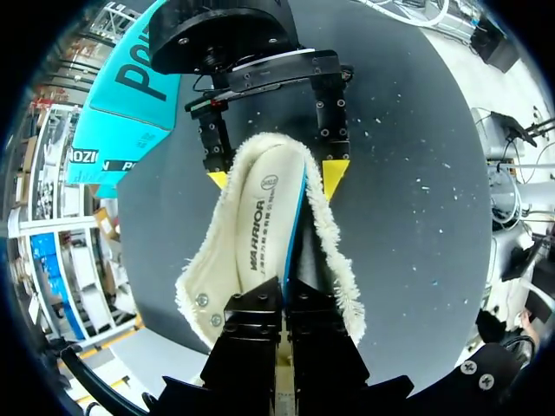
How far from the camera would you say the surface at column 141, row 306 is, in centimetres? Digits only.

28.3

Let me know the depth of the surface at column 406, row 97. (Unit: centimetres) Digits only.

12.9

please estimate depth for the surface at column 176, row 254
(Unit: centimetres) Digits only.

22.5

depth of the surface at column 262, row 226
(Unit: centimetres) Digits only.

12.3

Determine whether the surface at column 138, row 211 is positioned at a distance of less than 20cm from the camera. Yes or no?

No.

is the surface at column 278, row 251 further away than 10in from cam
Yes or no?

No.

